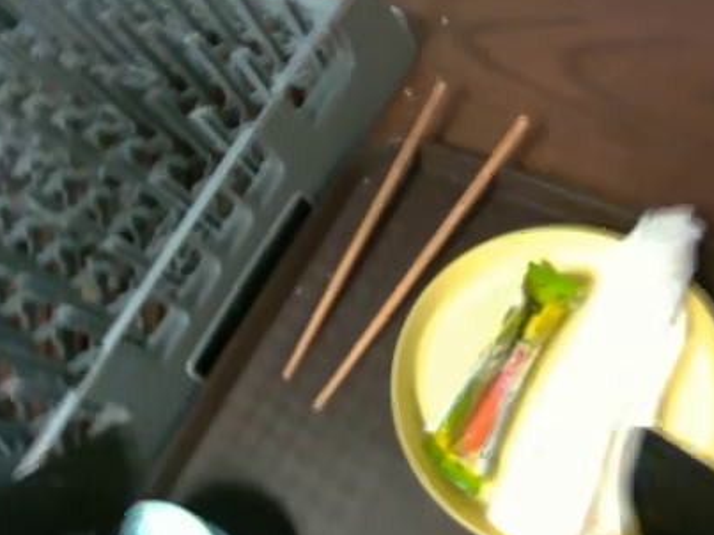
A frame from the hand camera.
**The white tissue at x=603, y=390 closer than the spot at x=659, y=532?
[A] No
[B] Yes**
A

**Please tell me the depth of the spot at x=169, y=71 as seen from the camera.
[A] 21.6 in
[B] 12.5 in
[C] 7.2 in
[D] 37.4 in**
A

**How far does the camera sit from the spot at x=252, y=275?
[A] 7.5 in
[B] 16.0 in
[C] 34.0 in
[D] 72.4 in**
B

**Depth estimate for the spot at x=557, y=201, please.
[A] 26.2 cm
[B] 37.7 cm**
B

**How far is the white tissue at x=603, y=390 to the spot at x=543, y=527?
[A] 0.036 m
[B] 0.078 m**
B

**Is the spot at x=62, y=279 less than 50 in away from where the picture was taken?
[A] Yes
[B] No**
A

